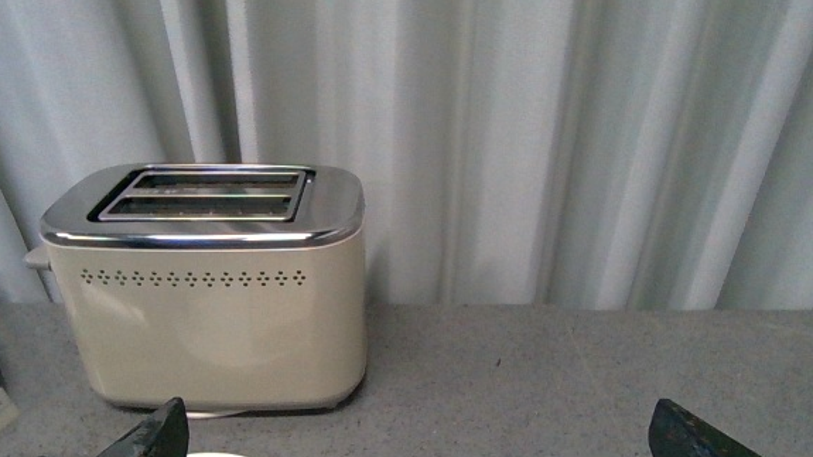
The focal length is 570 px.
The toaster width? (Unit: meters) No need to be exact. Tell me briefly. Looks like 0.24m.
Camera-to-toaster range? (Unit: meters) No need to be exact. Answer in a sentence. I'd estimate 0.42m.
